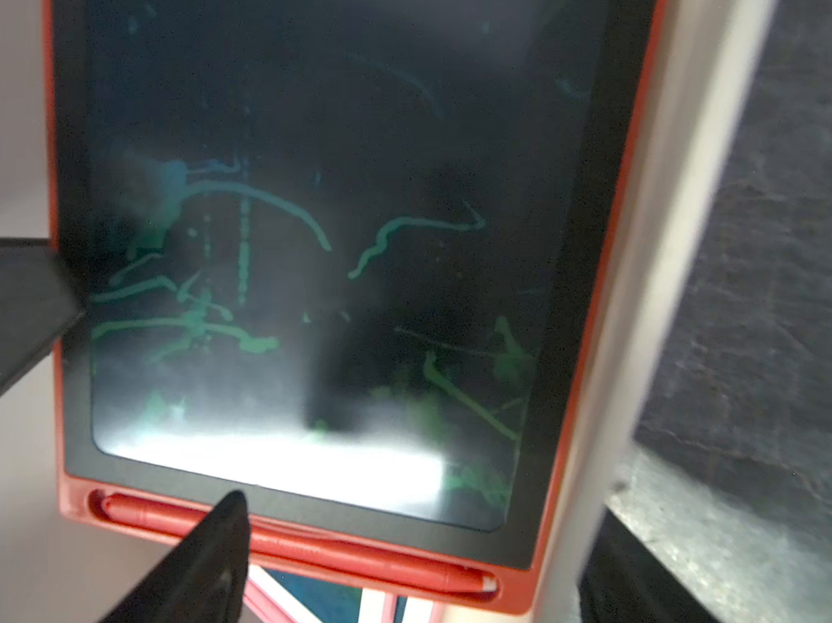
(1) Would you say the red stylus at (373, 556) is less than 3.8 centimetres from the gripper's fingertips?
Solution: Yes
